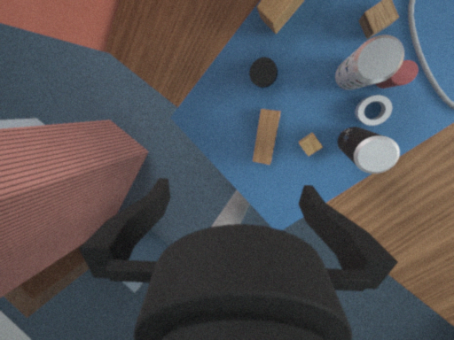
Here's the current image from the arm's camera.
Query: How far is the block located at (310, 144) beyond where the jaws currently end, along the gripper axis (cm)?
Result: Ignoring sideways offset, the block located at (310, 144) is ahead of the fingertips along the approach axis by 23.3 cm.
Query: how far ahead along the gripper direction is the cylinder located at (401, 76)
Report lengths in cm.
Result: The approach-axis offset between the TCP and the cylinder located at (401, 76) is 19.7 cm.
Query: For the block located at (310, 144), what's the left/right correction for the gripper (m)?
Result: The side-to-side move that centers the gripper on the block located at (310, 144) is 0.151 m to the right.
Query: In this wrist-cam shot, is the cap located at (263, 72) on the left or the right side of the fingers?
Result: The lateral correction needed for the cap located at (263, 72) is to the right.
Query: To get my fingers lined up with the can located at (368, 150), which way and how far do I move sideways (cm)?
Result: The lateral offset of the can located at (368, 150) from the gripper fingertips is 18.3 cm to the right.
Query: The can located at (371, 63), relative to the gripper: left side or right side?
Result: Compared with the jaws, the can located at (371, 63) is off to the right.
